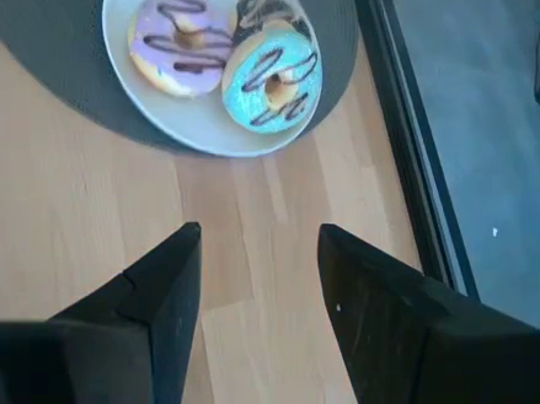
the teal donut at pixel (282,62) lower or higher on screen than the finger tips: higher
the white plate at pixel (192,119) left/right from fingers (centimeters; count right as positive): -4.0
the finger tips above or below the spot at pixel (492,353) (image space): above
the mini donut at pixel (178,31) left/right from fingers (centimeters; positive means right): -4.9
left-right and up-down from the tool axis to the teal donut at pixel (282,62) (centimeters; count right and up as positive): (2.9, 3.5)
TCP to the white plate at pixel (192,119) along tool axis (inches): 8.5
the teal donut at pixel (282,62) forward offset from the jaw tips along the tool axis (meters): 0.217
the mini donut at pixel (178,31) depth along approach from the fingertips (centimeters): 22.6
